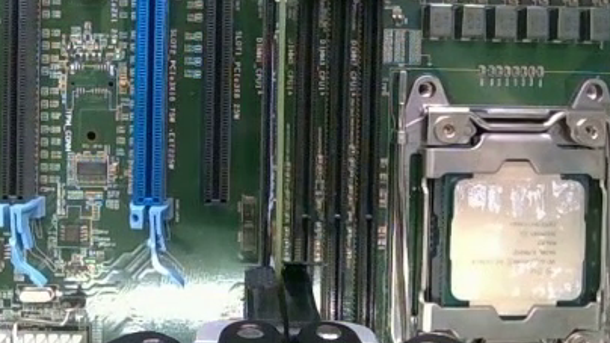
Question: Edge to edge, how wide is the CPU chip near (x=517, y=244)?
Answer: Somewhere near 4.4 cm.

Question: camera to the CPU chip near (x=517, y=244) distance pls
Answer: The CPU chip near (x=517, y=244) sits about 18.7 cm away.

